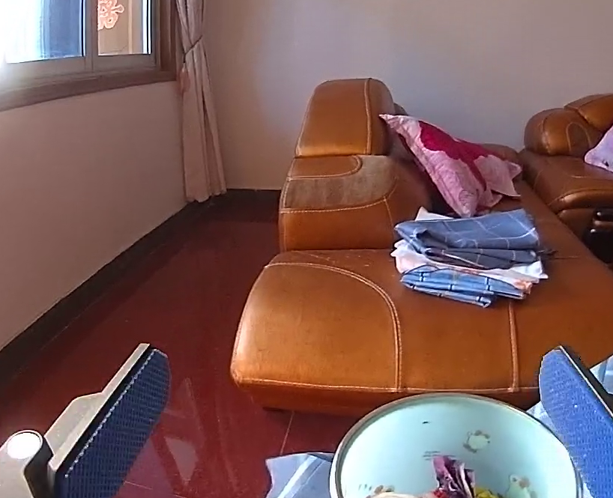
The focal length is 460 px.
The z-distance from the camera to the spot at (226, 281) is 202.3 cm.
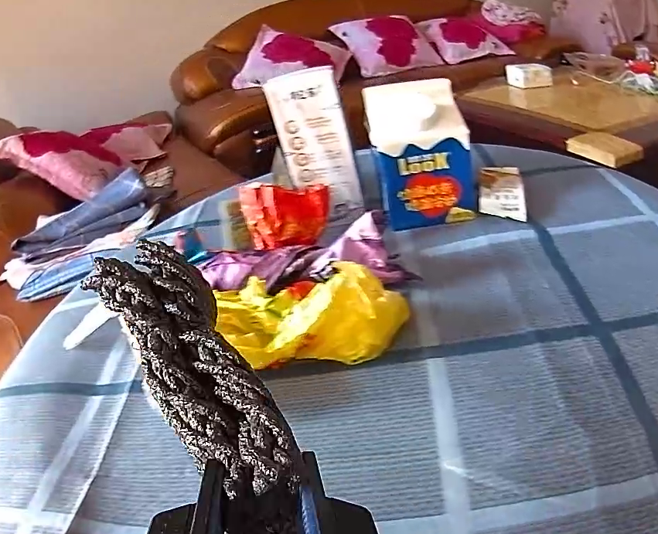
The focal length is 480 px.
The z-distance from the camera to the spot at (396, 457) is 20.1 cm.
